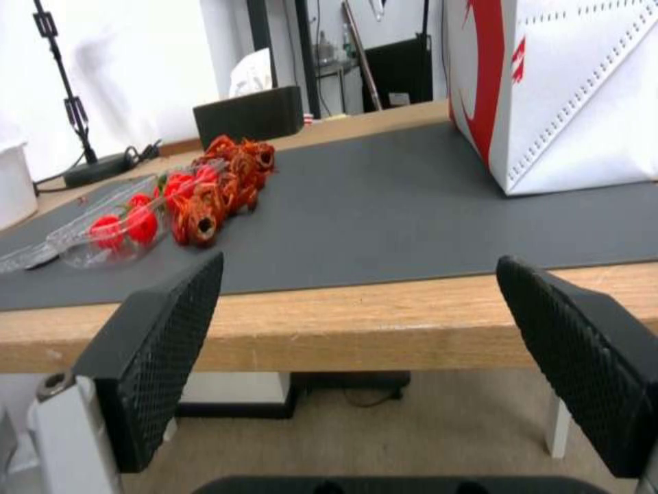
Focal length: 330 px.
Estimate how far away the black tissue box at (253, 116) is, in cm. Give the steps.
True size: about 24.4 cm
Edges: (197, 128), (301, 107)
Size in pixels = sqrt((301 - 197)^2 + (128 - 107)^2) = 106 px
Distance = focal length * true size / size in pixels = 330 * 24.4 / 106 = 76.0 cm
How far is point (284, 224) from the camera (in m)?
0.313
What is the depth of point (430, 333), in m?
0.165
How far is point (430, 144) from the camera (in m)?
0.444
